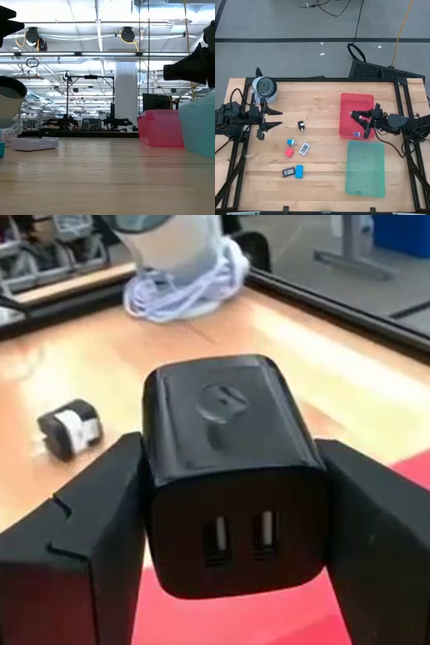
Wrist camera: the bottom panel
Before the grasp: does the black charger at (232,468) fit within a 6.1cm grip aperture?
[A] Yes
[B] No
[A]
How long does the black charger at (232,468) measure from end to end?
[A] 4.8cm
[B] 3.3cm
[A]
